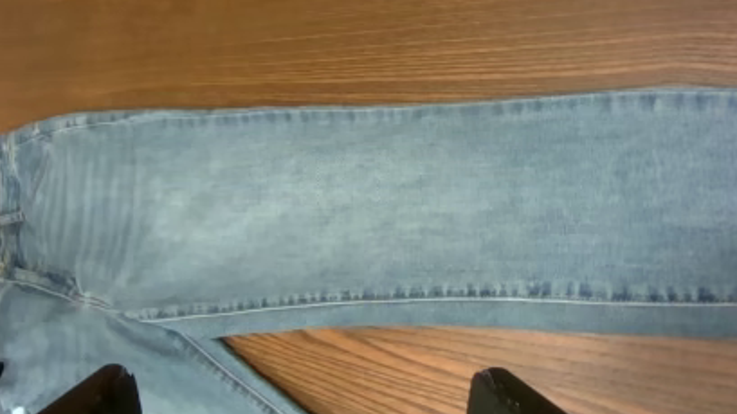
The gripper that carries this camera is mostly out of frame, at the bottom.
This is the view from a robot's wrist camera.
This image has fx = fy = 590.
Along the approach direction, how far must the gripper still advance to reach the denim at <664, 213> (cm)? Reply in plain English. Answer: Looking down the gripper's axis, the fingertips are behind the denim at <664, 213> by 26.1 cm.
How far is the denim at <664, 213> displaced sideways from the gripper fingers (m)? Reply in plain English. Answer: Taken left-right from the claw, the denim at <664, 213> is located 0.231 m right.
